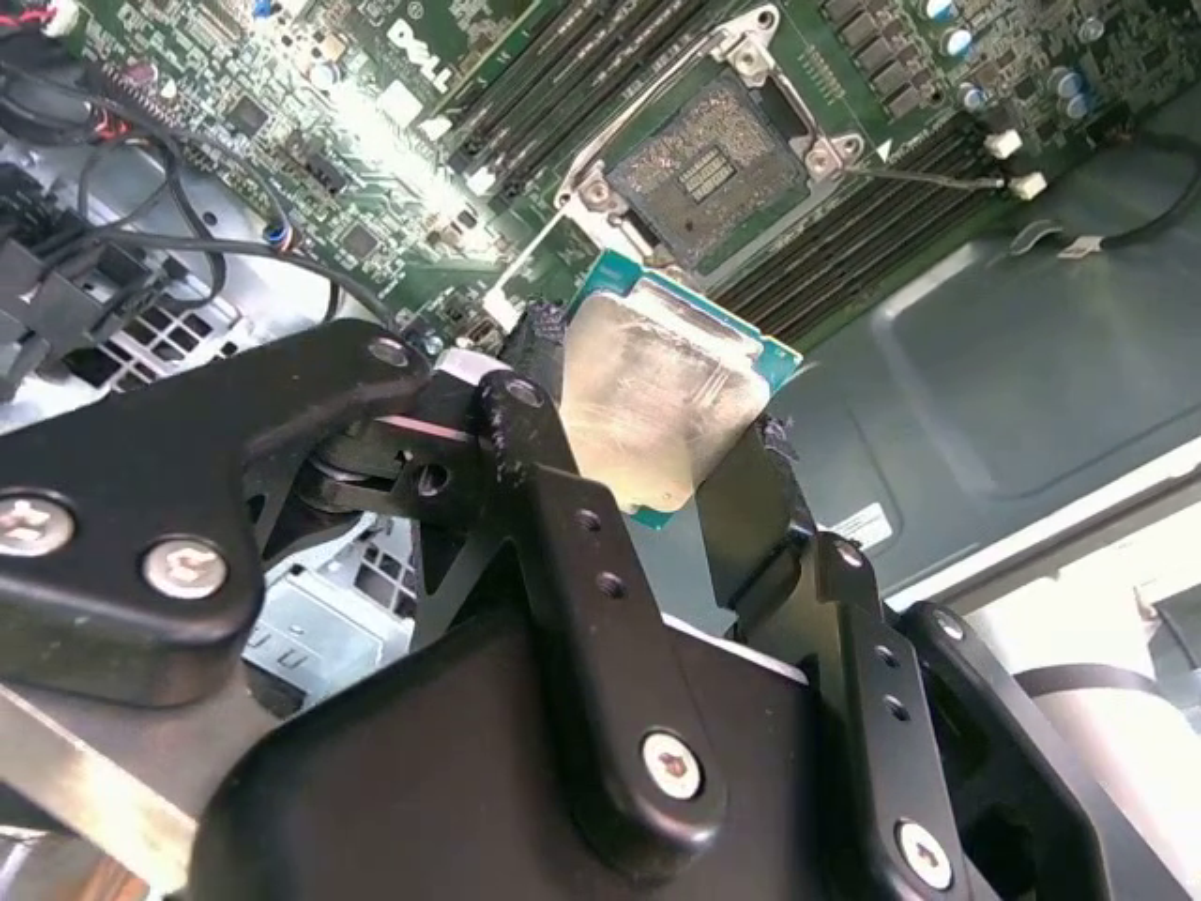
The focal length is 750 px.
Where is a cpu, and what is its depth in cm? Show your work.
Pixel: (670, 412)
Edge pixels: (564, 343), (733, 445)
Size in pixels = sqrt((733 - 564)^2 + (445 - 343)^2) = 197 px
Physical size: about 4.1 cm
Distance = focal length * physical size / size in pixels = 750 * 4.1 / 197 = 15.6 cm
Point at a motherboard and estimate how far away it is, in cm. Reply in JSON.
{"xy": [417, 53], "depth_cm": 26.1}
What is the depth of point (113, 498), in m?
0.062
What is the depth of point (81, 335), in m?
0.244
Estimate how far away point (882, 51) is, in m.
0.253
